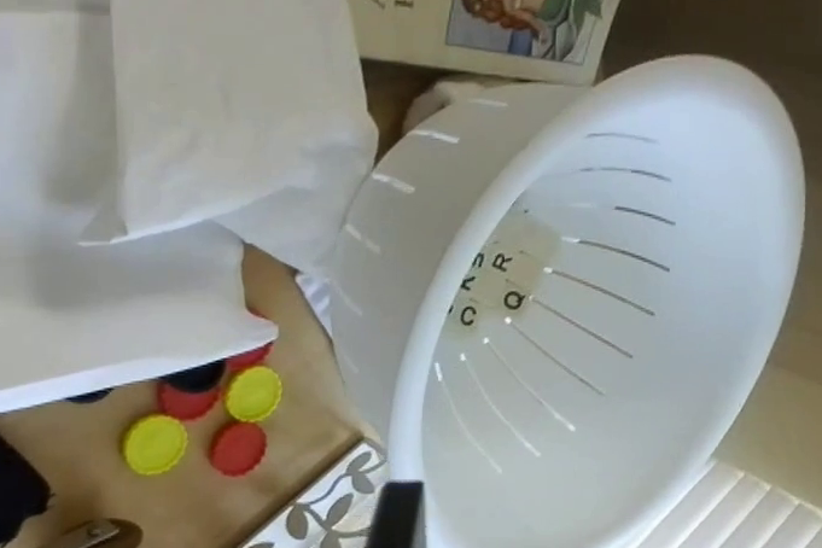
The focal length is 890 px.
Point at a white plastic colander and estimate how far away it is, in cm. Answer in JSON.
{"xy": [569, 251], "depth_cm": 53.4}
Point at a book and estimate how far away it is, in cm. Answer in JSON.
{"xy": [493, 16], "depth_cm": 47.3}
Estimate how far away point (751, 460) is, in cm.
66.6
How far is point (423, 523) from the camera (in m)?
0.142
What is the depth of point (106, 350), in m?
0.372
